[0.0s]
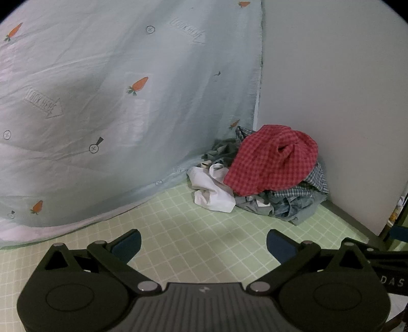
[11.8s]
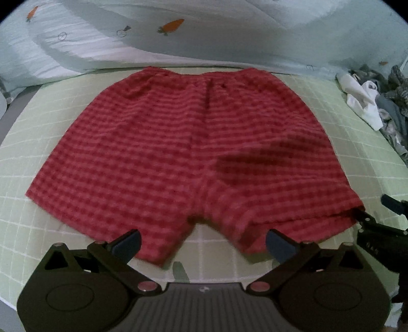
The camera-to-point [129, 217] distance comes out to two hundred two millimetres.
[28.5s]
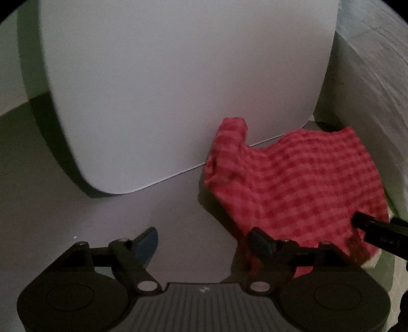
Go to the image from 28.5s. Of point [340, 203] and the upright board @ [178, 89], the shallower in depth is the upright board @ [178, 89].
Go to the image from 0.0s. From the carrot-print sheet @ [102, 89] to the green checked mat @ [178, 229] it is four hundred thirty-five millimetres.
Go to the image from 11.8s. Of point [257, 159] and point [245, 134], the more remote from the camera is point [245, 134].
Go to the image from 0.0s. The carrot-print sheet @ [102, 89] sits four hundred eleven millimetres from the camera.
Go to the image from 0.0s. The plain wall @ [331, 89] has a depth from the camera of four hundred eighty-six millimetres.
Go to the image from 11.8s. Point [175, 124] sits two hundred seventy-nine millimetres from the camera.
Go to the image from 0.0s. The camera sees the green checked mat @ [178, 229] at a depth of four hundred eighty-three millimetres.
